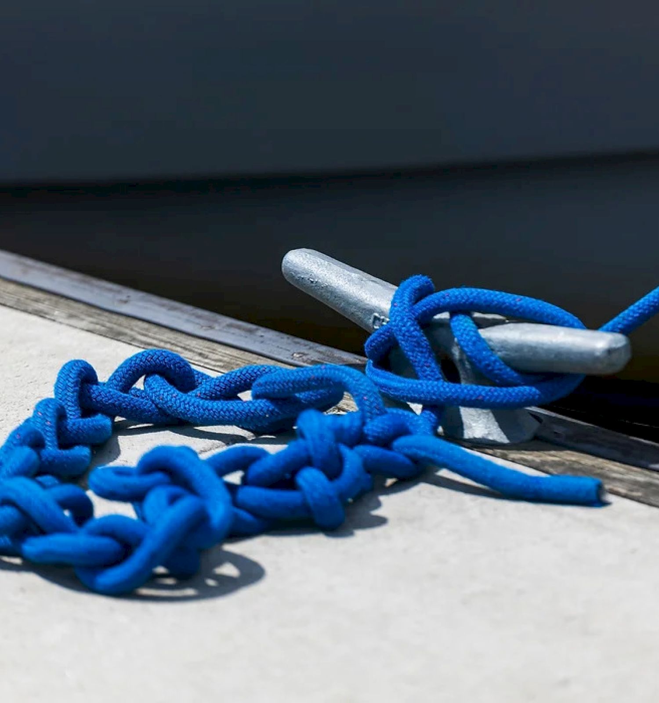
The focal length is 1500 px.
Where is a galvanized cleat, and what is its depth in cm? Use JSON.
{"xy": [495, 330], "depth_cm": 91.8}
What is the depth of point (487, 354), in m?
0.907
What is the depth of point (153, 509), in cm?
77.4
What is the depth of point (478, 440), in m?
0.939
